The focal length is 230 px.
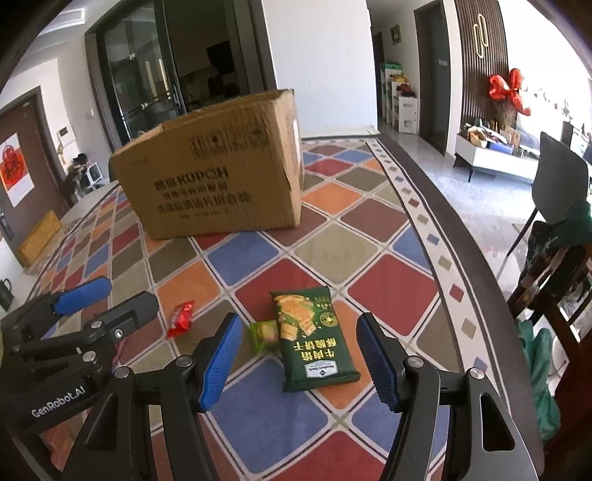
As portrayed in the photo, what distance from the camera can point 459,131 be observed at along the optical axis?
164.0 centimetres

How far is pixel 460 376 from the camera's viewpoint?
61mm

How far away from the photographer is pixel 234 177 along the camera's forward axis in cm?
22.0

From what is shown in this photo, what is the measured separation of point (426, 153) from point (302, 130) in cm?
236.4

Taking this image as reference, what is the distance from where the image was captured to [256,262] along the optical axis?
0.788 ft

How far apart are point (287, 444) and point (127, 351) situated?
181 millimetres

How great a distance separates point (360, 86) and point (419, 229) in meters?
1.291

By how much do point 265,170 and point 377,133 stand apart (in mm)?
491

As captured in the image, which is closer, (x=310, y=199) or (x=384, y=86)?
(x=310, y=199)

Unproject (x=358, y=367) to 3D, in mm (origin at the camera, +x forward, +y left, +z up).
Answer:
(148, -43, -81)

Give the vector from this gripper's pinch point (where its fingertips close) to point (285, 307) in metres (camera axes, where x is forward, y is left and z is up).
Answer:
(0.041, 0.012, -0.003)

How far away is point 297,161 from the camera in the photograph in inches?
10.69

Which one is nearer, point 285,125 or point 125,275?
point 285,125

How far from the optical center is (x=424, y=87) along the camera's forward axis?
2202mm

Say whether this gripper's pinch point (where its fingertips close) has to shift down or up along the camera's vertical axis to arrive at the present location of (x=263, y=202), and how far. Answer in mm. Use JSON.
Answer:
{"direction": "up", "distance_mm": 94}

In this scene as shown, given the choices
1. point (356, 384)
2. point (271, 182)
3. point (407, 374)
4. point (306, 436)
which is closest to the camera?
point (407, 374)

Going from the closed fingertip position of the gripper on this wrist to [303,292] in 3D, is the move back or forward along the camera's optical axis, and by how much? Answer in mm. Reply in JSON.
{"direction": "forward", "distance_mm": 62}

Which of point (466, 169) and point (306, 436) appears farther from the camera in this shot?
point (466, 169)

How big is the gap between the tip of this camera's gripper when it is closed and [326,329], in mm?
40

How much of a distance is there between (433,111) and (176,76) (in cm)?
309.5

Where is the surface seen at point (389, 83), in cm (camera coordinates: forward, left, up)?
(270.3, -145.9, 276.4)

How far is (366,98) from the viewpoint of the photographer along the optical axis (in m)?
1.109

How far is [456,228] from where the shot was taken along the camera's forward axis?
23.2 cm

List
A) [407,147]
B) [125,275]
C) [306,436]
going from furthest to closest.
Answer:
[407,147] → [125,275] → [306,436]

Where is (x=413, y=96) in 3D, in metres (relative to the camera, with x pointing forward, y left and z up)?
(2.476, -1.711, 2.359)

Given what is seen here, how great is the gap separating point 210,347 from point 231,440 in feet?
0.318

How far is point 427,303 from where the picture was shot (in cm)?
17.4
